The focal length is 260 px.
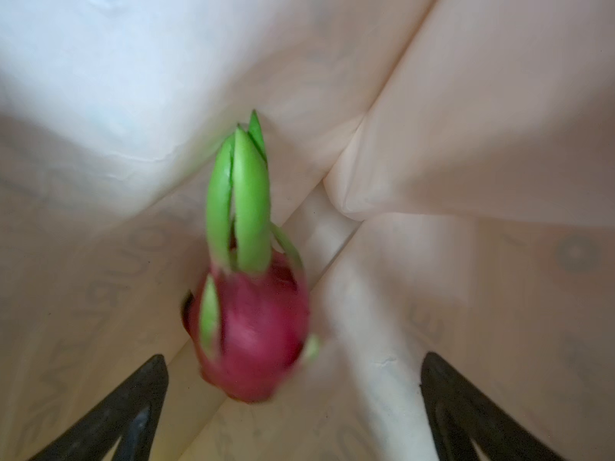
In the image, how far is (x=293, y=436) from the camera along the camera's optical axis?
19.1 centimetres

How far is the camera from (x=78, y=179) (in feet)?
0.24

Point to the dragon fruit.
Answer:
(252,327)

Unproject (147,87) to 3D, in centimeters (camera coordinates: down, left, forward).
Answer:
(-3.4, 4.0, 6.2)

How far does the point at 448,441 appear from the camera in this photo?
8.4 cm

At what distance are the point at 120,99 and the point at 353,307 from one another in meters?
0.20

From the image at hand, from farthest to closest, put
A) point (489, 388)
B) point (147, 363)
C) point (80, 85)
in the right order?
point (489, 388)
point (147, 363)
point (80, 85)

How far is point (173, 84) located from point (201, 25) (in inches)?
0.60

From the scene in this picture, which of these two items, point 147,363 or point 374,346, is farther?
point 374,346

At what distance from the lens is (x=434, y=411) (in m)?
0.09

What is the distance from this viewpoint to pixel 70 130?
0.201 feet

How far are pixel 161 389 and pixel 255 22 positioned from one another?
11.4 cm

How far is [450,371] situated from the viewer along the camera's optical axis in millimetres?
84

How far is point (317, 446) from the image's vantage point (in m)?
0.18

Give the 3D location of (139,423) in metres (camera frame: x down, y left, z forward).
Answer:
(0.058, 0.054, 0.081)

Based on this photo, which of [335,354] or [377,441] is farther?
[335,354]

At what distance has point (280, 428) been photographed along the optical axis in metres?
0.20
